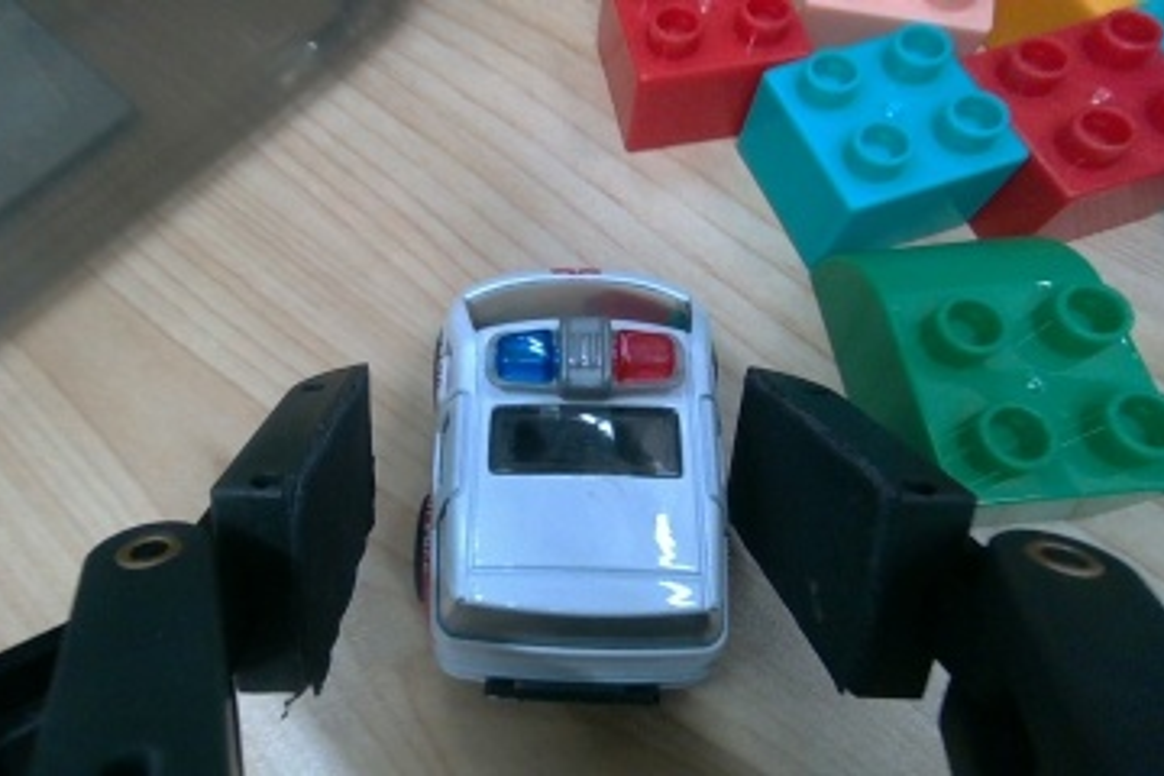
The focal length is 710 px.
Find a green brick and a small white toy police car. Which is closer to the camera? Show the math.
Green brick: pixel (1013, 373), depth ≈ 9.7 cm
Small white toy police car: pixel (583, 499), depth ≈ 7.0 cm
Depths: 7.0 < 9.7
Closer: small white toy police car
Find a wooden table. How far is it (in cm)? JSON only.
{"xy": [286, 244], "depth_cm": 13.7}
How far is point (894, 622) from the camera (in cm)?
6.6
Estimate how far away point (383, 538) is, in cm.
11.3
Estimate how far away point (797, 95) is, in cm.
11.9
